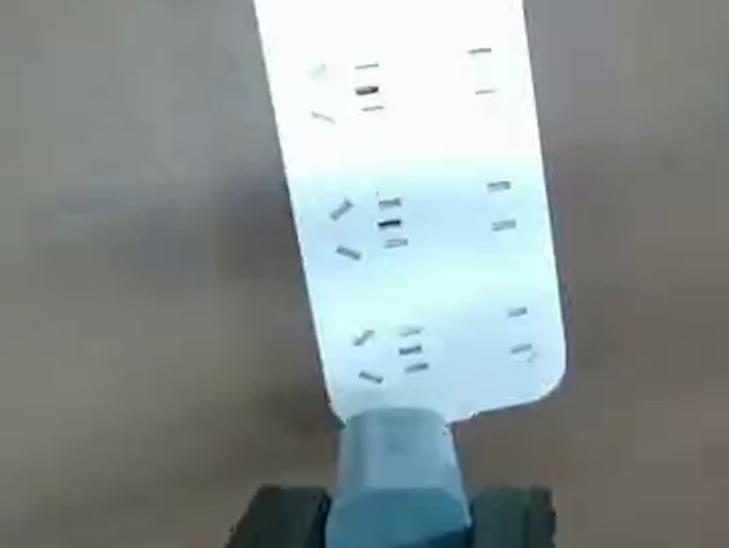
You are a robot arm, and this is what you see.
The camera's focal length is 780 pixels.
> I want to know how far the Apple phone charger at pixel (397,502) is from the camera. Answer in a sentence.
It's about 5.3 inches away.
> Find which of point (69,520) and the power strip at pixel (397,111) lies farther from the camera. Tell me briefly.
Point (69,520), I'd say.
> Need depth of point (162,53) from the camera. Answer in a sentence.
It's roughly 10.1 inches from the lens.
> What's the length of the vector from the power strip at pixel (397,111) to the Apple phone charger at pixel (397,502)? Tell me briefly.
Roughly 5.6 inches in a straight line.
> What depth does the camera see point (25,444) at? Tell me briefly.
About 10.9 inches.
